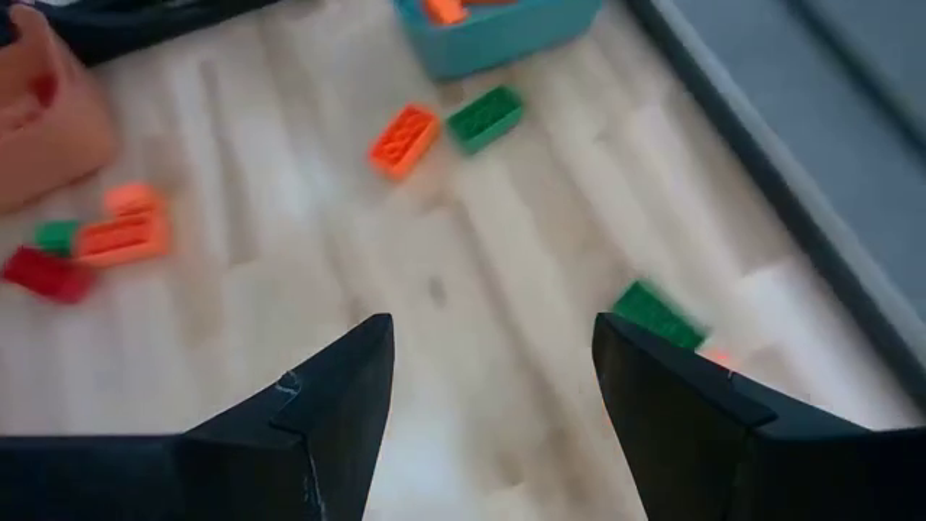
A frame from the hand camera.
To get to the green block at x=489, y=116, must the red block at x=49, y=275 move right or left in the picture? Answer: Right.
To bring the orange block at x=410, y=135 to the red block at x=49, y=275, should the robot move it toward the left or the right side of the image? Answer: Left.
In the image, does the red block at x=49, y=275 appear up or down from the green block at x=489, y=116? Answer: Down.
